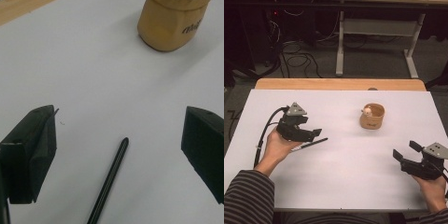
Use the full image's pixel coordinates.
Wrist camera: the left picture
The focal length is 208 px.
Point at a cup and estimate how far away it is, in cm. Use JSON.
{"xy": [171, 24], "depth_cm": 24.6}
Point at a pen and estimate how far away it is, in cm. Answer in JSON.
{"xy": [110, 181], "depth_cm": 18.6}
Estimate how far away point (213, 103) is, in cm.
23.9
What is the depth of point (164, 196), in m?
0.185
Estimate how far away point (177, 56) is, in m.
0.279
